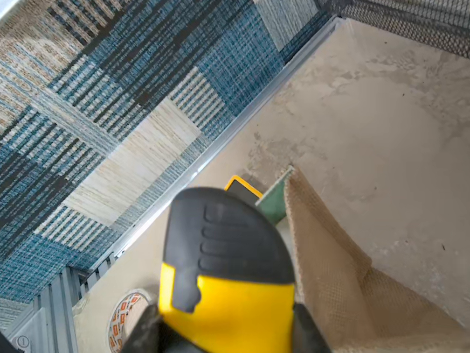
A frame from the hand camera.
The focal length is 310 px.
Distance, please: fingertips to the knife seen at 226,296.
The fingertips are 2.4 centimetres from the knife seen at 226,296.
